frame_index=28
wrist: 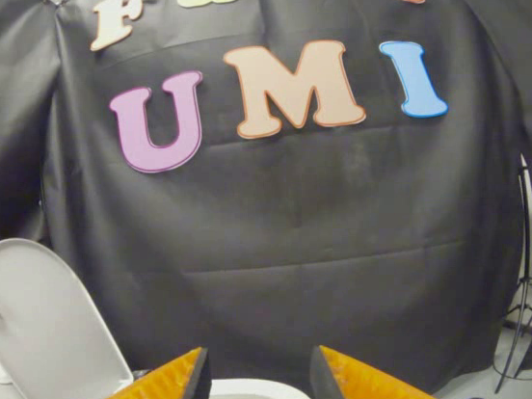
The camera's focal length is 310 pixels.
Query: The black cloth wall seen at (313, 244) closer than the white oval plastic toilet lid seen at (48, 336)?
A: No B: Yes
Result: A
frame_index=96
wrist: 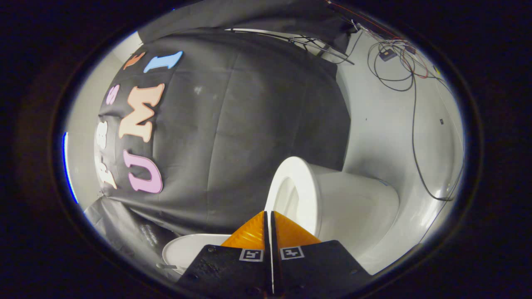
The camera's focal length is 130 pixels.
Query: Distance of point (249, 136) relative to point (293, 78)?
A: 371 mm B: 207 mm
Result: A
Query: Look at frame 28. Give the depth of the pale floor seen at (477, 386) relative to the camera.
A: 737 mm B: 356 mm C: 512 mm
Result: A
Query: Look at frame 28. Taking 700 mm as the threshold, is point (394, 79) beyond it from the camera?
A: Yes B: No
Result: A
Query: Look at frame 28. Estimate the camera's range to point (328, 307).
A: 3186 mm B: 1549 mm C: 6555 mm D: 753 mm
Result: D
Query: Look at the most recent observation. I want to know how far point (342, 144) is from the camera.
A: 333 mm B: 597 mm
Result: B
